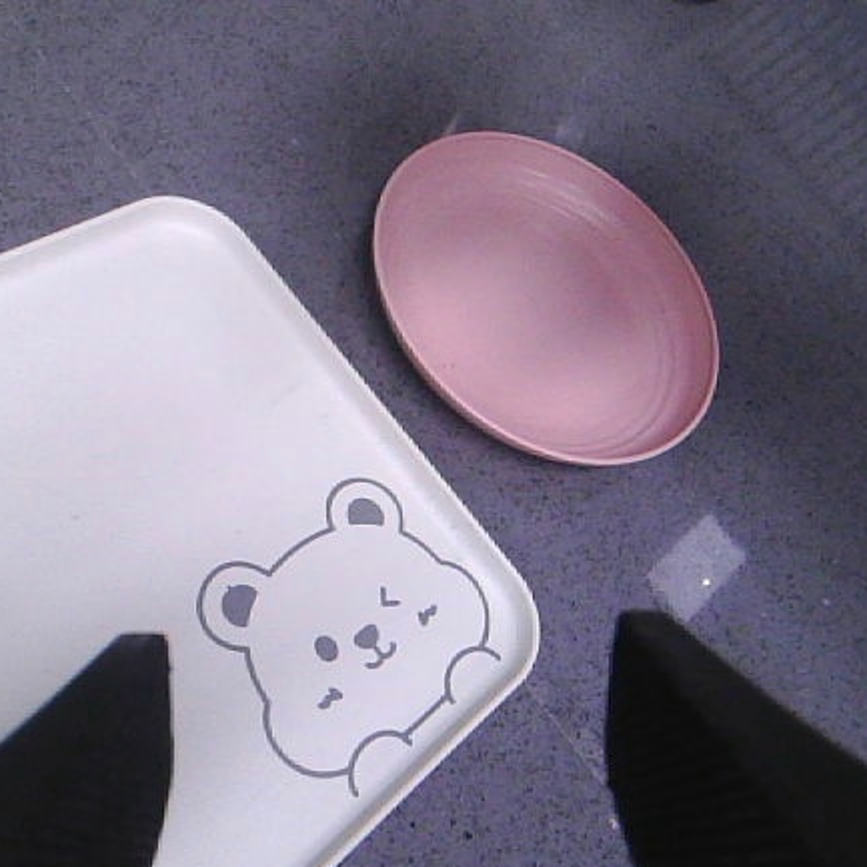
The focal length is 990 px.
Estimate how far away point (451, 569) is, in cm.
43.3
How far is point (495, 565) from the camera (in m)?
0.434
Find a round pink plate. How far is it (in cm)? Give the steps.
Position in the image: (543, 299)
Edges: (404, 161), (681, 437)
Span in the image = sqrt((681 - 404)^2 + (437 - 161)^2) = 391 px
Real span: about 19.8 cm
Depth = focal length * real span / span in the image = 990 * 19.8 / 391 = 50.1 cm
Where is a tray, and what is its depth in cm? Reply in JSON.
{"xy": [81, 441], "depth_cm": 39.3}
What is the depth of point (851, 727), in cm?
48.7
